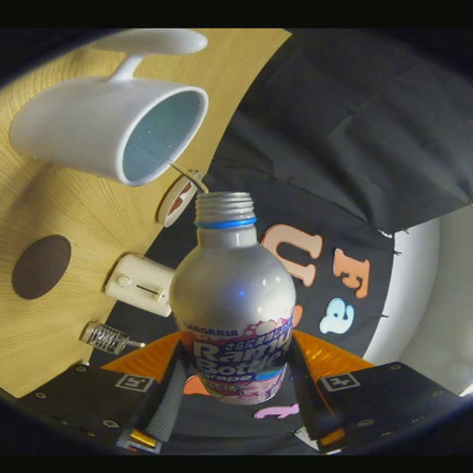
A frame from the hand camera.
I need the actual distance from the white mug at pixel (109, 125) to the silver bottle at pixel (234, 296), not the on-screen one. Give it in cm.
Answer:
The vector from the white mug at pixel (109, 125) to the silver bottle at pixel (234, 296) has a length of 9.4 centimetres.
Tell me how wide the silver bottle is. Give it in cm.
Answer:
The physical width of the silver bottle comes out to 5.9 centimetres.
